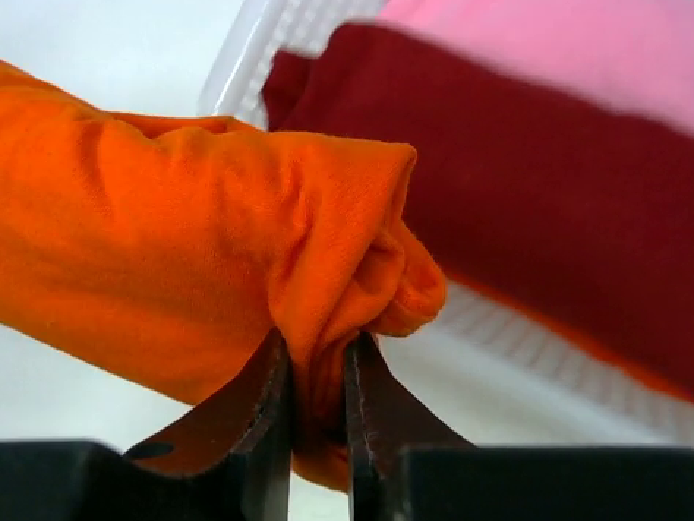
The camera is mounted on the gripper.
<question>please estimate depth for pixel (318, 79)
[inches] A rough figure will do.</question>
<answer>12</answer>
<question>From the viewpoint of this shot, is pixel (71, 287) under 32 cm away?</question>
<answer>yep</answer>
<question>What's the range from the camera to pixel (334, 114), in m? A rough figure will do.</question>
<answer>0.29</answer>
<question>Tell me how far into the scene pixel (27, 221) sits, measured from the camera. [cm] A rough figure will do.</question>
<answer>13</answer>
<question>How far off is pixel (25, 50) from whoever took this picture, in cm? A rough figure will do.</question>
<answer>51</answer>
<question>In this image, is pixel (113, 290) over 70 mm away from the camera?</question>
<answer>yep</answer>
